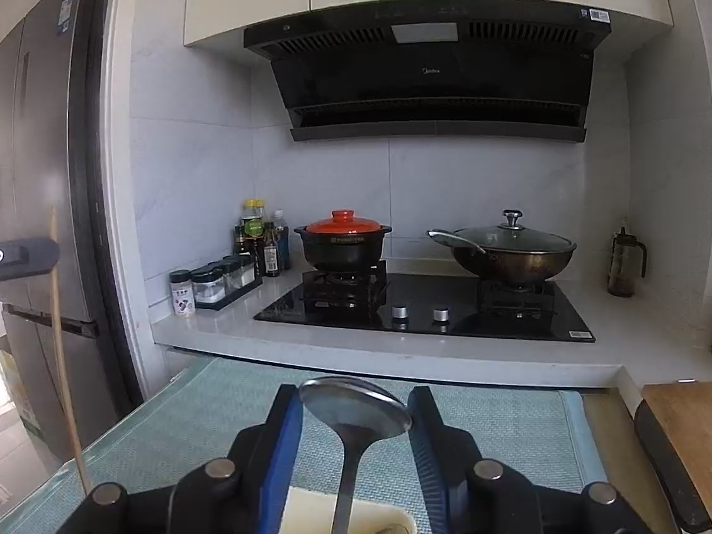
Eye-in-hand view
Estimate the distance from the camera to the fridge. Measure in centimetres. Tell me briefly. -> 77.1 cm.
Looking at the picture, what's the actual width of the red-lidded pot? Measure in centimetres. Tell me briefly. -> Looks like 20.1 cm.
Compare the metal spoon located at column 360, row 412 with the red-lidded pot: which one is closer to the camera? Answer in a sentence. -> The metal spoon is closest.
